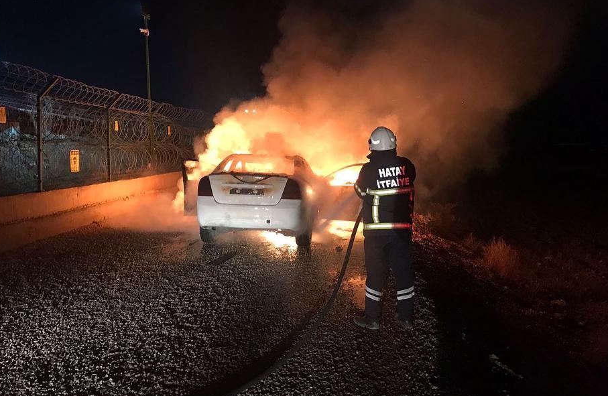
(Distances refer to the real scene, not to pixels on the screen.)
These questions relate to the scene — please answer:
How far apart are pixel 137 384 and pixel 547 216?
49.5ft

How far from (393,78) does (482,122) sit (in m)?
4.77

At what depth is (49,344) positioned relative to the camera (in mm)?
3578

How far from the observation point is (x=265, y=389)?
298cm

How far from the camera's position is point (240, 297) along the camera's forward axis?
4.78 m

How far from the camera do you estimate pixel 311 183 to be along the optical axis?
718 centimetres

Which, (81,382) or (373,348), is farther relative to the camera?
(373,348)

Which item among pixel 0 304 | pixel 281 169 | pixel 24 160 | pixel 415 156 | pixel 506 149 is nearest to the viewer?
pixel 0 304

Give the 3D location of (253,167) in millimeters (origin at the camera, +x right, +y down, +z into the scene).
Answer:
(-916, -563, 8031)

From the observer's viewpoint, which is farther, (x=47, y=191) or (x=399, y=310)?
(x=47, y=191)

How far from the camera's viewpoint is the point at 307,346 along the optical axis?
11.9 ft

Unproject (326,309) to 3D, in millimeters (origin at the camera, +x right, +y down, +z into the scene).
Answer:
(210, 1065, 4205)

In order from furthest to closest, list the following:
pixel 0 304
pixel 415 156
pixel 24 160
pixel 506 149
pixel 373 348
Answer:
1. pixel 506 149
2. pixel 415 156
3. pixel 24 160
4. pixel 0 304
5. pixel 373 348

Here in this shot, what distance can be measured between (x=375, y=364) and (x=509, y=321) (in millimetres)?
2259

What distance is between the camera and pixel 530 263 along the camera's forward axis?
8621 mm

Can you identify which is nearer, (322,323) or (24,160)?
(322,323)

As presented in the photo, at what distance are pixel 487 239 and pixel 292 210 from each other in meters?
6.50

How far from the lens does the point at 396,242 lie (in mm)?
4105

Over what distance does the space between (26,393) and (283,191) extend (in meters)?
3.98

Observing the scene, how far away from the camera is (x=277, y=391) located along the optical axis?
9.75 ft

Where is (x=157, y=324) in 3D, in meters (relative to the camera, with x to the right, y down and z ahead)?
(-1.34, 1.16, 4.02)

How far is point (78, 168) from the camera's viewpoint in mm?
9208

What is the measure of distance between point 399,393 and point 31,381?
254cm
